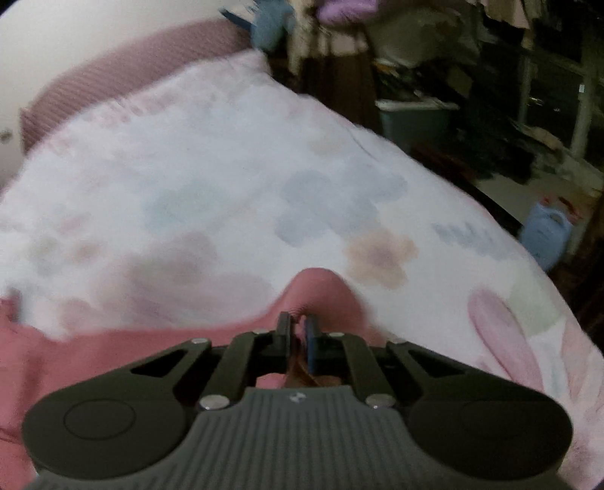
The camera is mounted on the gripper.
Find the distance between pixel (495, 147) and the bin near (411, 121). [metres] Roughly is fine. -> roughly 0.62 m
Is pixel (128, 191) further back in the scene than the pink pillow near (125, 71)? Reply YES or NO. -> NO.
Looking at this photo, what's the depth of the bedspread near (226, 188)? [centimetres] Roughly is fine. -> Roughly 44 cm.
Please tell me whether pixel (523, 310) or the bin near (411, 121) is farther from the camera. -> That's the bin near (411, 121).
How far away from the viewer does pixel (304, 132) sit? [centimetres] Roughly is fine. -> Maybe 55 cm.
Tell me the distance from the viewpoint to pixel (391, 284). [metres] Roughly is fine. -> 0.25 m.
